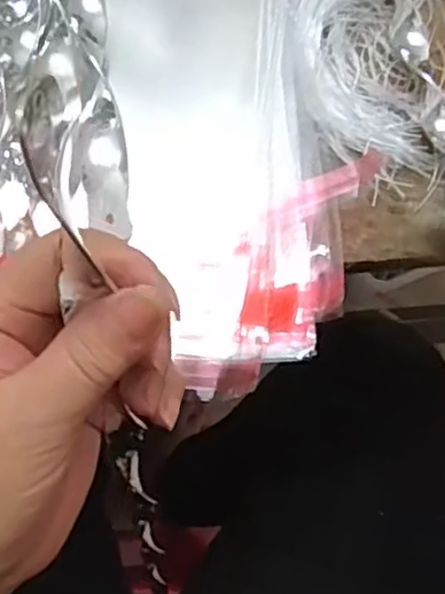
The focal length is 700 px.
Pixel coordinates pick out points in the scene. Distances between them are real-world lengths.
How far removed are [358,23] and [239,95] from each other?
0.283 feet

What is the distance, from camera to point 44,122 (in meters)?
0.315

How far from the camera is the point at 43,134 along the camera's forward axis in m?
0.314

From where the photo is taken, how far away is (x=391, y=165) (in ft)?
1.165

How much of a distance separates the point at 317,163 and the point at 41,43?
5.64 inches

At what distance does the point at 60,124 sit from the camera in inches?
12.55

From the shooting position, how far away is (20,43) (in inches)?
12.34

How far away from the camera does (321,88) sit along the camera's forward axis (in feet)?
1.179

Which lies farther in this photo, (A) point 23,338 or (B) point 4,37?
(B) point 4,37

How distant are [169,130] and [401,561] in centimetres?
30.7

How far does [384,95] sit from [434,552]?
28.9cm

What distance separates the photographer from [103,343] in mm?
201

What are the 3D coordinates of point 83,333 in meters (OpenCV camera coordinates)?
(-0.041, 0.010, 0.202)

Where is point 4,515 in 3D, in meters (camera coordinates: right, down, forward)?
(-0.063, 0.063, 0.199)

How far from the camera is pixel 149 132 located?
1.069 ft

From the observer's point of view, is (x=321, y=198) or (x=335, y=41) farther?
(x=335, y=41)

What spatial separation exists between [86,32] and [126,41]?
2.0cm

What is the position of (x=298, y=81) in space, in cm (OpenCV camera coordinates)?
(3.7, -10.8, 35.6)

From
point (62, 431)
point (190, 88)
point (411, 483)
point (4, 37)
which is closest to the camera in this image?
point (62, 431)

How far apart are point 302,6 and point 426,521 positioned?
0.326m

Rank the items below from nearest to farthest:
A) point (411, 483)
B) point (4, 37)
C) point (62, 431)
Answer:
1. point (62, 431)
2. point (4, 37)
3. point (411, 483)

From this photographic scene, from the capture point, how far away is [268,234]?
31.9cm

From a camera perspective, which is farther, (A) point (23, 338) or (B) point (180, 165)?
(B) point (180, 165)
